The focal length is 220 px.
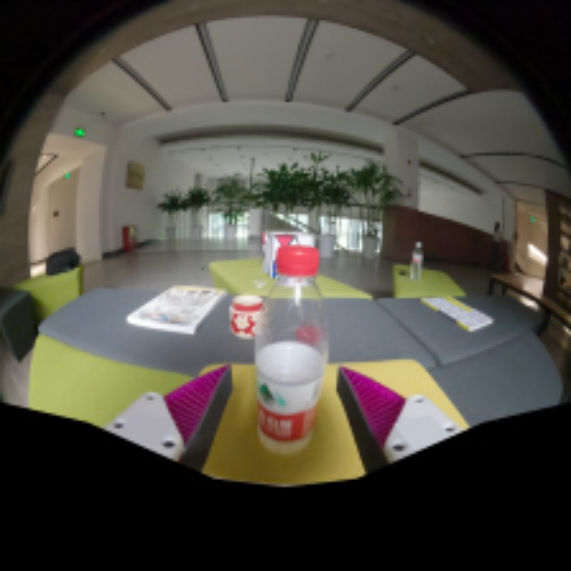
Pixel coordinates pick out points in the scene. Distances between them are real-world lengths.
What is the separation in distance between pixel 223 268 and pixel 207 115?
446.9 cm

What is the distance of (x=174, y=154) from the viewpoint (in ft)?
18.461

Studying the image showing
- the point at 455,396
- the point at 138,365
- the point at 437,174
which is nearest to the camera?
the point at 455,396

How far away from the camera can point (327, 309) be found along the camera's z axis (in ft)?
2.478

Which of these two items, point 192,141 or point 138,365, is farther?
point 192,141

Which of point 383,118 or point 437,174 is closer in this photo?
point 383,118

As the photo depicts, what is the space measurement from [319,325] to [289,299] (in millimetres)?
33

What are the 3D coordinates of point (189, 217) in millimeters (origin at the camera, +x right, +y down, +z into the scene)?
(-2886, -2012, 6065)

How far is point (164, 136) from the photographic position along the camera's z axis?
173.59 inches

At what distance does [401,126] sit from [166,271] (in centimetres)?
524.0

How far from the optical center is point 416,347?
512 millimetres

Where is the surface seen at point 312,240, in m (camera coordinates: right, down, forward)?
(0.129, -0.215, 1.071)

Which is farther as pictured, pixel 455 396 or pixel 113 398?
pixel 455 396

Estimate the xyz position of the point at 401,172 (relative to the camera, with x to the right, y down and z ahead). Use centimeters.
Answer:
(245.9, -240.0, 382.7)

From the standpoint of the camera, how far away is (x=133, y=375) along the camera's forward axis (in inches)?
13.57

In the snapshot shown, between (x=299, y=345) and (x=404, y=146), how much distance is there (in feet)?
17.375

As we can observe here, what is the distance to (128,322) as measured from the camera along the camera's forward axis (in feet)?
1.806

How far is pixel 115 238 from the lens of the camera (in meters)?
3.831

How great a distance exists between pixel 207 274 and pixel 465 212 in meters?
9.076

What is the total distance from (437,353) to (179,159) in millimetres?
8126

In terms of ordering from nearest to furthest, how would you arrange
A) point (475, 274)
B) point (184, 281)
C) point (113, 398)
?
point (113, 398), point (184, 281), point (475, 274)

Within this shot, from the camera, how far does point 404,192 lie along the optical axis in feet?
13.066

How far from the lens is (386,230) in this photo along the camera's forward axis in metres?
4.544
